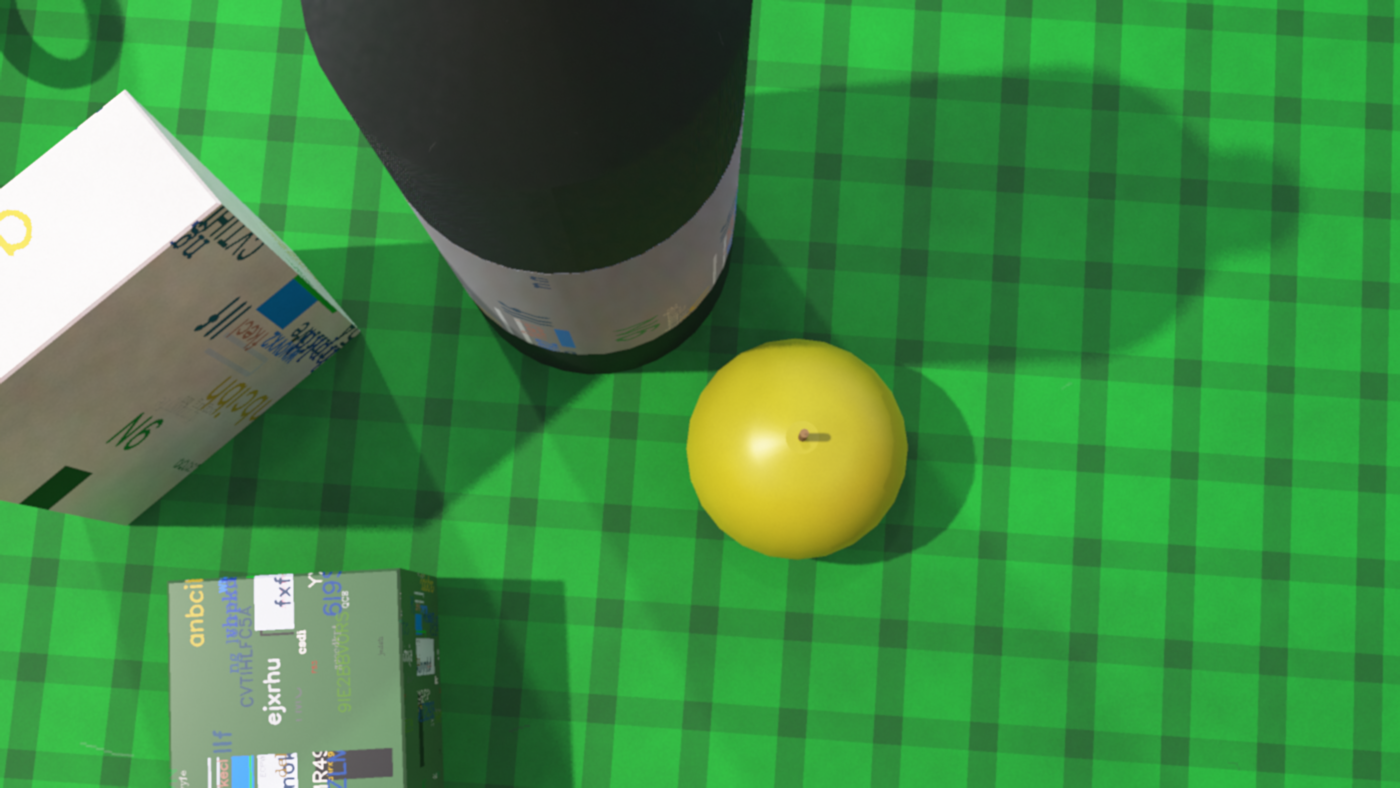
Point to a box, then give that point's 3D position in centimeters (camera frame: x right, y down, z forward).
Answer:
(139,319), at (-13.4, -1.8, 42.1)

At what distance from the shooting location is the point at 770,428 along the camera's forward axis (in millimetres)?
499

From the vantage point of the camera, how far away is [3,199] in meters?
0.398

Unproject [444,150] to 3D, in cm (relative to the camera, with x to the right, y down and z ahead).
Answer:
(-4.8, -4.5, 32.7)

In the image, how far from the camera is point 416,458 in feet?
1.832

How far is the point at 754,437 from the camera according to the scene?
0.500 m

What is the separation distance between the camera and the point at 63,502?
49.2 cm

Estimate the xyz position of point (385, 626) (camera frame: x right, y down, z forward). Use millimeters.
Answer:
(-86, 64, 482)

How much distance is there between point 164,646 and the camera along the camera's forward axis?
0.550 metres

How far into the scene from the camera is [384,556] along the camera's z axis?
1.818 ft

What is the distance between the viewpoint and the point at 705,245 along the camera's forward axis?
0.456m

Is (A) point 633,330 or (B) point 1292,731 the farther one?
(B) point 1292,731

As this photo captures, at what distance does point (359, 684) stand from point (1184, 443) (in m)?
0.268

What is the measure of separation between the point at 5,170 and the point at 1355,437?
0.444 m

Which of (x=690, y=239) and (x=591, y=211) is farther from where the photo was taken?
(x=690, y=239)

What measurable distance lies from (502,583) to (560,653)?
2.9 centimetres

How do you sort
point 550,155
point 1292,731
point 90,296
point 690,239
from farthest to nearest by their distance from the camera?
point 1292,731
point 690,239
point 90,296
point 550,155

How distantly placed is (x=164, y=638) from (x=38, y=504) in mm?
87
